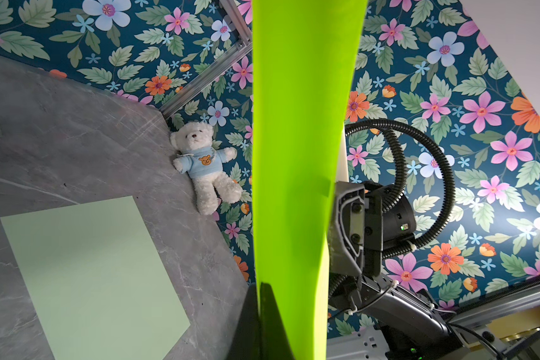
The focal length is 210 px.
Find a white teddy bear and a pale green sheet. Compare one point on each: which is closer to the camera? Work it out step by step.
White teddy bear: pixel (200, 160), depth ~ 71.8 cm
Pale green sheet: pixel (109, 309), depth ~ 35.3 cm
Comparison: 35.3 < 71.8
Closer to the camera: pale green sheet
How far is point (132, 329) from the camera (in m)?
0.367
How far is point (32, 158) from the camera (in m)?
0.359
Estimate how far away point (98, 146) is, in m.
0.484
